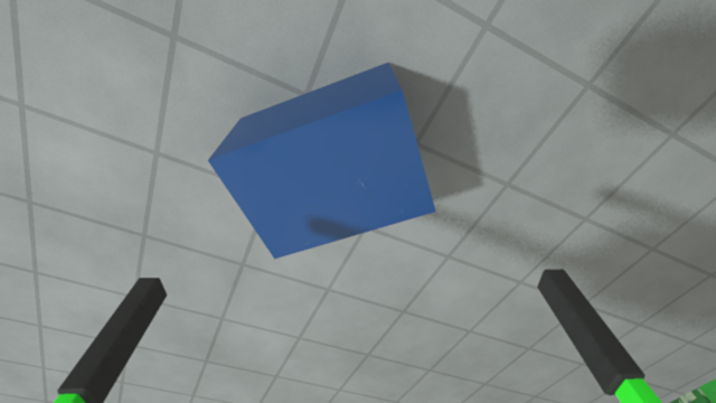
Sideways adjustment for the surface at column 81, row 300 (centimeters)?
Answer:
Left: 18.8 cm
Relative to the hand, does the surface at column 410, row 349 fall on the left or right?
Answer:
Right
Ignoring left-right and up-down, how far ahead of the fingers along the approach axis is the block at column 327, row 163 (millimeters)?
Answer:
49 mm
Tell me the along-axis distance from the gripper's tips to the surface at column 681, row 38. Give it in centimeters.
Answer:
9.4 cm
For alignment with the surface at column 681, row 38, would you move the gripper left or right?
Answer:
Right
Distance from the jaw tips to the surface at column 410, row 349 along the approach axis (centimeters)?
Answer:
9.9 cm
